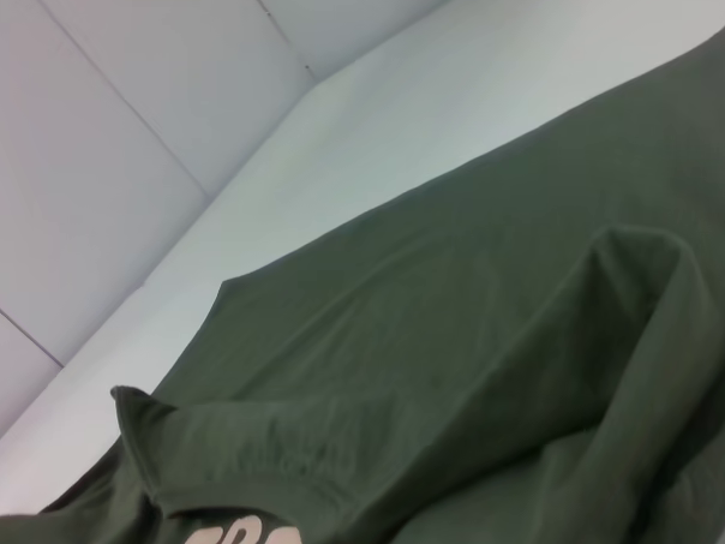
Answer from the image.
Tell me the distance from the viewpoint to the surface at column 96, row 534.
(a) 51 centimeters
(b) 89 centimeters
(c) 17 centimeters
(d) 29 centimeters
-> a
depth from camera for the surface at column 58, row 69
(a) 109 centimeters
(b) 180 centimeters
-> a
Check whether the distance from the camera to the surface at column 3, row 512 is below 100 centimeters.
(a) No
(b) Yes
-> b
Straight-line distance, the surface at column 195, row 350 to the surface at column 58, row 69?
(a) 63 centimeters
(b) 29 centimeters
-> a
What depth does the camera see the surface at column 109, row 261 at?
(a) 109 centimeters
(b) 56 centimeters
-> a
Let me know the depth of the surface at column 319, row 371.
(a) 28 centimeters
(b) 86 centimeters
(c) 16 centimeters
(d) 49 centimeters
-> d
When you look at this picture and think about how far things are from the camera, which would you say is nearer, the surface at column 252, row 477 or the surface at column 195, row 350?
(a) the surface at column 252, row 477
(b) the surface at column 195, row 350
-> a
